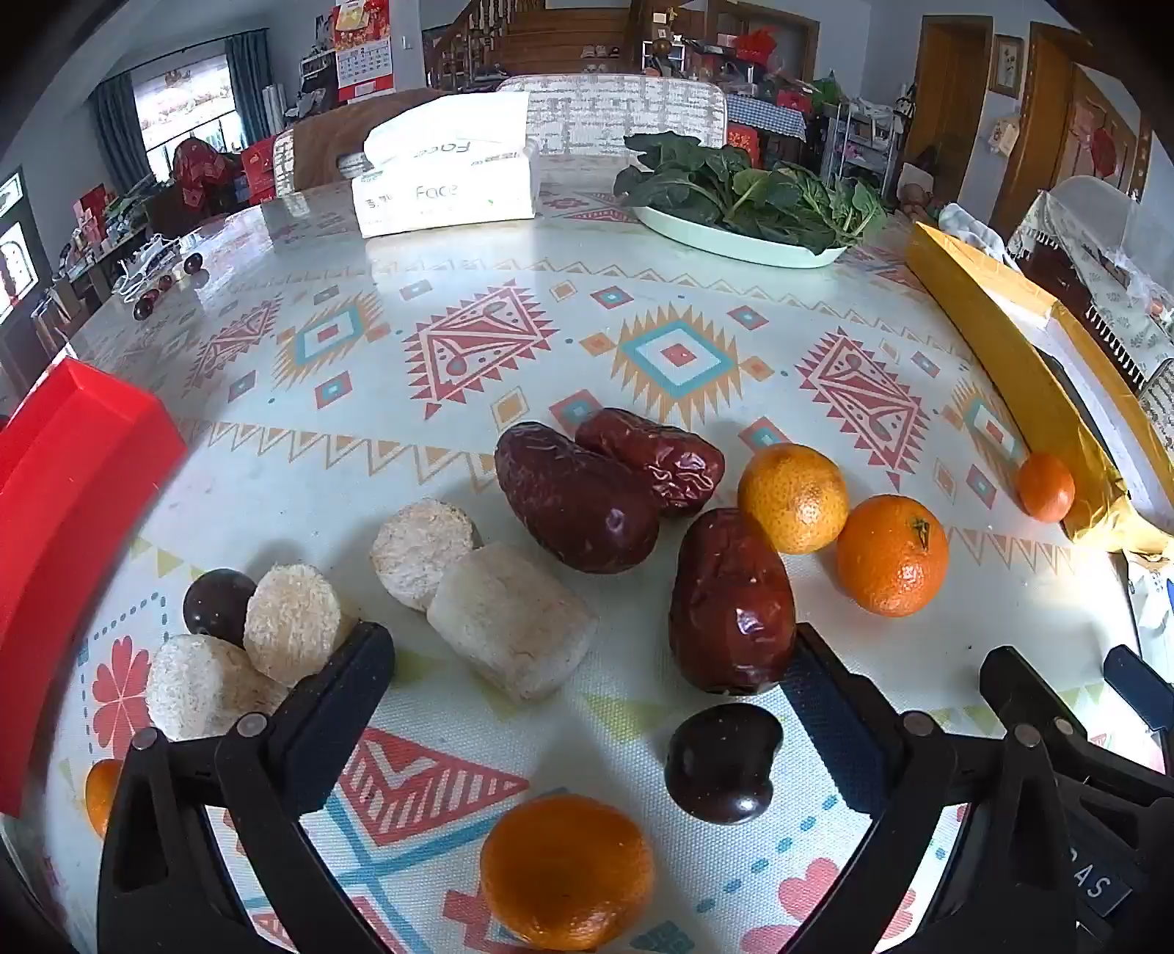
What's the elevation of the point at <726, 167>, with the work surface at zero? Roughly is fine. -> 0.06 meters
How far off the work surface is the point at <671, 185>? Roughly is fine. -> 0.04 meters
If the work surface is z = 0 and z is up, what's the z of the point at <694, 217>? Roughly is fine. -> 0.02 meters
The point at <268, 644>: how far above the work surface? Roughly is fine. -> 0.02 meters
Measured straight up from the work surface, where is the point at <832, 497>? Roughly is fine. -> 0.03 meters
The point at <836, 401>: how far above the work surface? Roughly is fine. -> 0.00 meters
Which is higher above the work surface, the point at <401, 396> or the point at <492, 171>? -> the point at <492, 171>
